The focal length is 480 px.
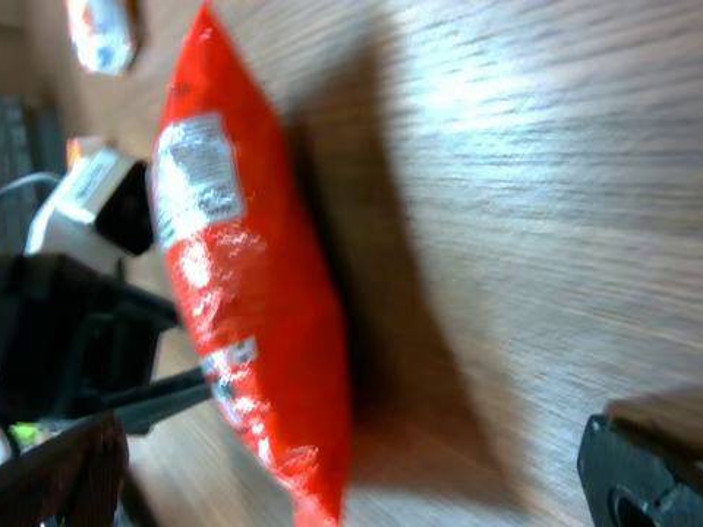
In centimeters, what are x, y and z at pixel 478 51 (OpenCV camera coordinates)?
(2.8, -4.6, 10.4)

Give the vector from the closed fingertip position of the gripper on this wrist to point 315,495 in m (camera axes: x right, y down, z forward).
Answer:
(-0.010, 0.027, 0.031)

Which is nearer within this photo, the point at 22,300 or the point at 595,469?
the point at 595,469

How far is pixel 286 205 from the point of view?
135 mm

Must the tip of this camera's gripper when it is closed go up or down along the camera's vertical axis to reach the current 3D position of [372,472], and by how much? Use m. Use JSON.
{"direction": "down", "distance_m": 0.037}

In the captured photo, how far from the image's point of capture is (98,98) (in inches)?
16.32

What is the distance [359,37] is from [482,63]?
0.04 metres

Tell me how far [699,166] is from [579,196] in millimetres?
20

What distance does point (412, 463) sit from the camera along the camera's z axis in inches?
5.65

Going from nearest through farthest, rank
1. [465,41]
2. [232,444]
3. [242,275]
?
[465,41]
[242,275]
[232,444]

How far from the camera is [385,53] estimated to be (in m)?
0.13

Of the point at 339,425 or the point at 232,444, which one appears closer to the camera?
the point at 339,425

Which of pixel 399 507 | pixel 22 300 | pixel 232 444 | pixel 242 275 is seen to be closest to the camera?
pixel 242 275

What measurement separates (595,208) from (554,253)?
0.01 m

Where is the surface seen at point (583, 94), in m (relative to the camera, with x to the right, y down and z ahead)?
(0.043, -0.031, 0.087)

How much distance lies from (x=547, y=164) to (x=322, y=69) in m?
0.08

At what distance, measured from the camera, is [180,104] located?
0.13 m

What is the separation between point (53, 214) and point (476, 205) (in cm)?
20.8

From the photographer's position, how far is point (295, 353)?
128 millimetres

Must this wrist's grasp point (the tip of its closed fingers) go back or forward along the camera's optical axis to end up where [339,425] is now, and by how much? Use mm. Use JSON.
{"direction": "forward", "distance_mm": 37}

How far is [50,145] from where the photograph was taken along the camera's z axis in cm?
59.9

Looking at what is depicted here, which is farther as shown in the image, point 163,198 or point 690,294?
point 163,198

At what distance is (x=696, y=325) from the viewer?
7.8 cm

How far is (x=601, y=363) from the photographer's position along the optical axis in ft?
0.30

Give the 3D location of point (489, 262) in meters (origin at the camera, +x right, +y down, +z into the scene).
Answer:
(0.032, 0.000, 0.110)

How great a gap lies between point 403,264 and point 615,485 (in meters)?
0.07

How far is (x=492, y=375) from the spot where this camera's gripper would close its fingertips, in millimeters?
40
